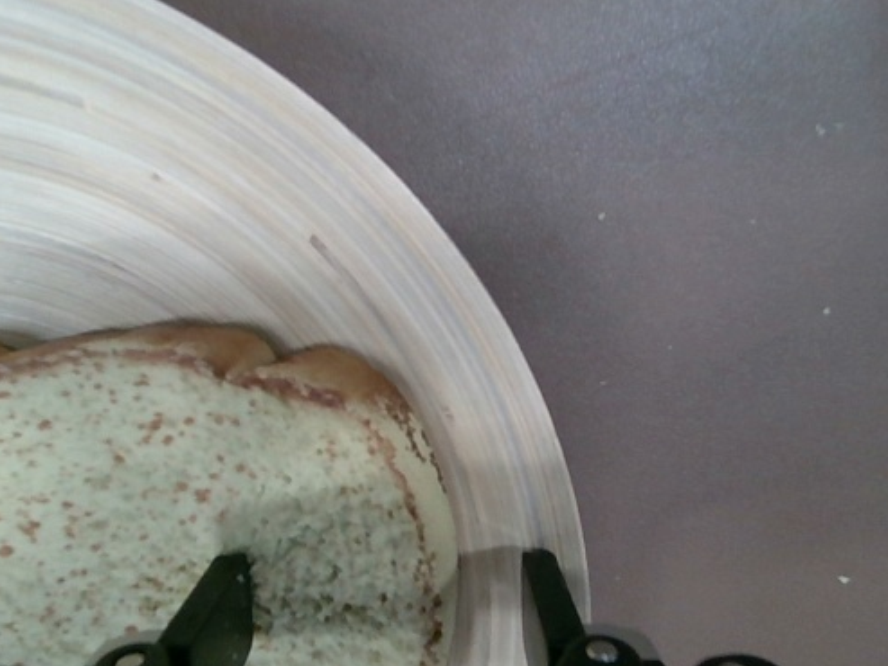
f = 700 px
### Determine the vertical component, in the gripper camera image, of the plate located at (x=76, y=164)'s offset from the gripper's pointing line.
Up by 0.096 metres

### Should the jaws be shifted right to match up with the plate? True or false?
False

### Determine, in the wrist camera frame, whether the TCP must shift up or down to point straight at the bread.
Up

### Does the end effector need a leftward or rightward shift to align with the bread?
Left

